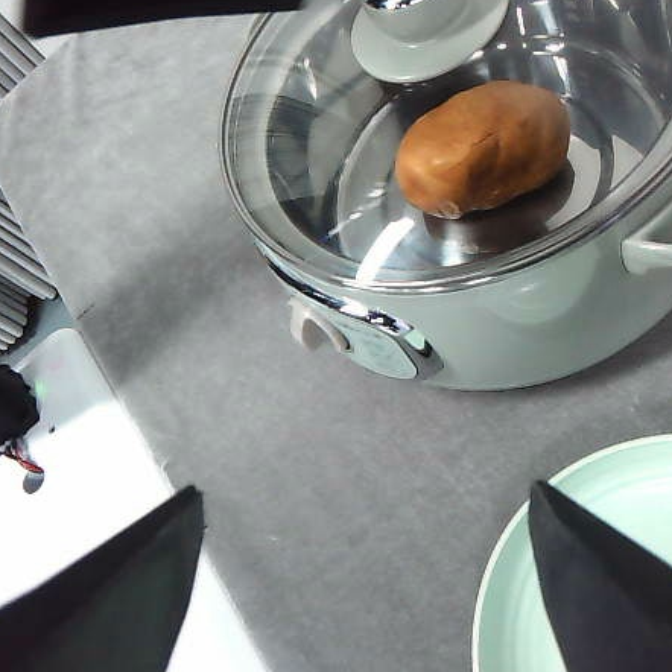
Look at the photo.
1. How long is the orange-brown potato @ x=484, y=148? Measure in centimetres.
About 9.5cm.
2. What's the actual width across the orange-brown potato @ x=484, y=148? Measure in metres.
About 0.062m.
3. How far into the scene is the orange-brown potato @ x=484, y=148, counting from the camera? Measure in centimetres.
About 34.5cm.
